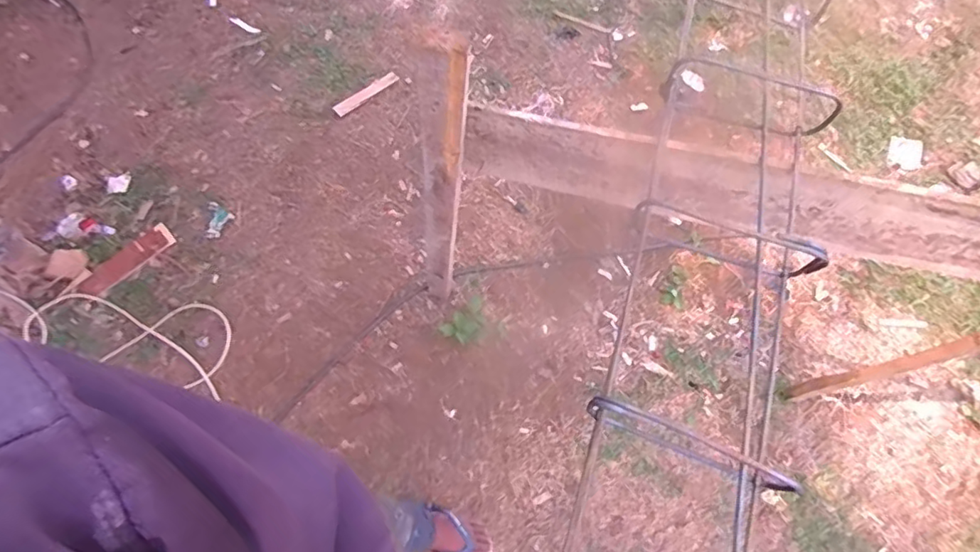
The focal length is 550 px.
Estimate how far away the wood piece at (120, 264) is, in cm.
158.6
